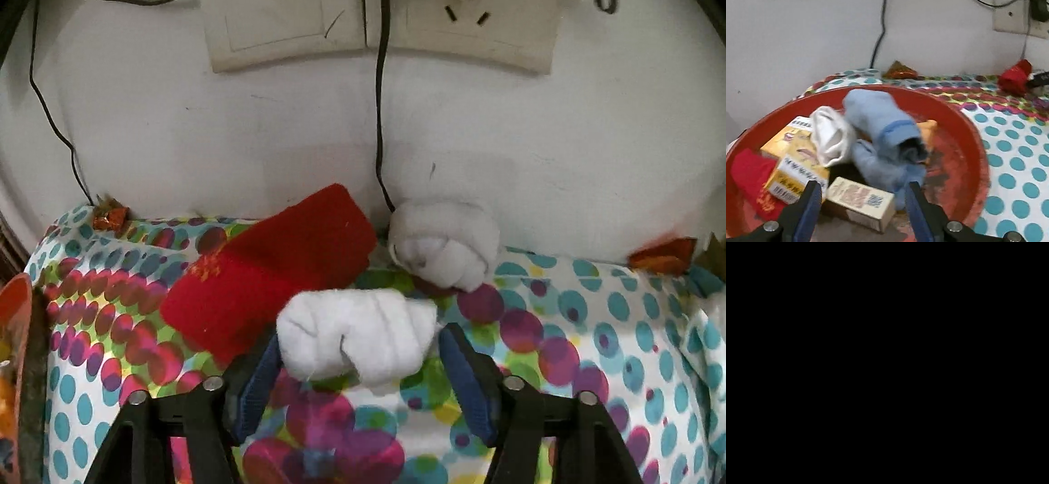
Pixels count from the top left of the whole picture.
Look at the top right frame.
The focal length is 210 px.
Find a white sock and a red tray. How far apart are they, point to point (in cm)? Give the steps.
White sock: at (828, 136), depth ≈ 21.7 cm
Red tray: at (975, 139), depth ≈ 21.2 cm
Gap in the image plane ≈ 16.3 cm
Depth gap = 21.7 - 21.2 = 0.5 cm
Total distance = √(gap in the image plane² + depth gap²) = √(16.3² + 0.5²) = 16.3 cm
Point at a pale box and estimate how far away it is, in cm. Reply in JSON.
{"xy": [859, 201], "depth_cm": 18.1}
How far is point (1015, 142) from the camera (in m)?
0.25
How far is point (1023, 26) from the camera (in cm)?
33.9
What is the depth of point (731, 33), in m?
0.50
